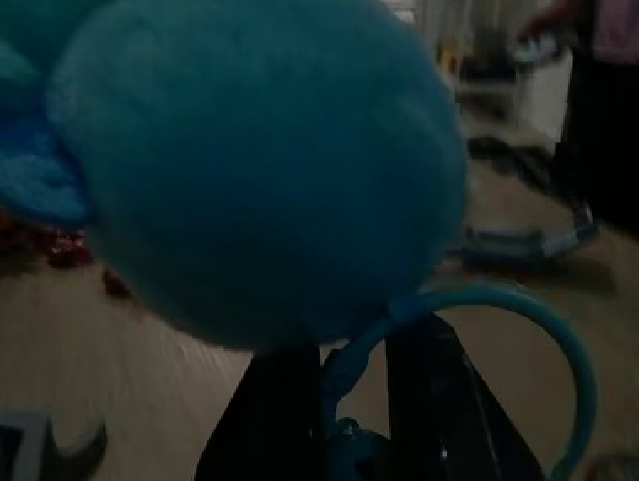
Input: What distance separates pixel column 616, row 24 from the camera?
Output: It's roughly 37.0 in from the lens.
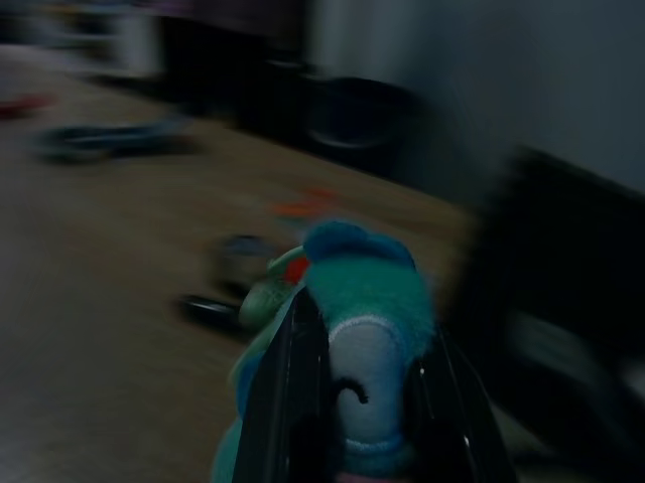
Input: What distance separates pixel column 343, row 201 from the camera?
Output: It's roughly 15.3 in from the lens.
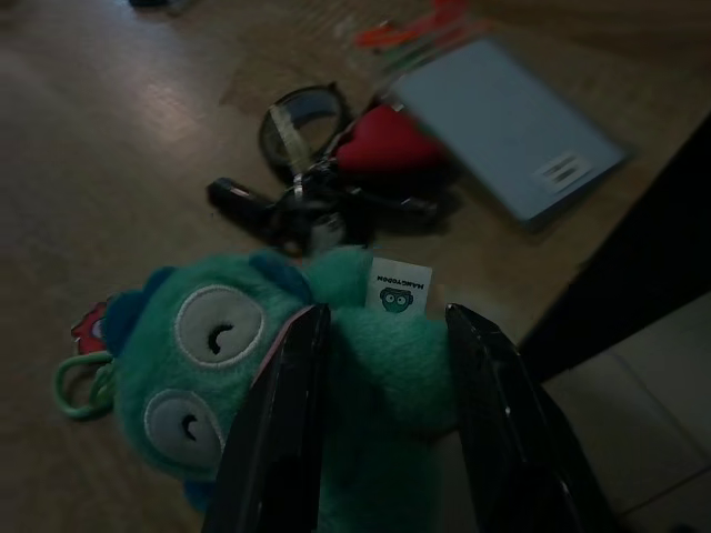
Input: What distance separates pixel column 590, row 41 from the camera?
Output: It's roughly 8.4 in from the lens.
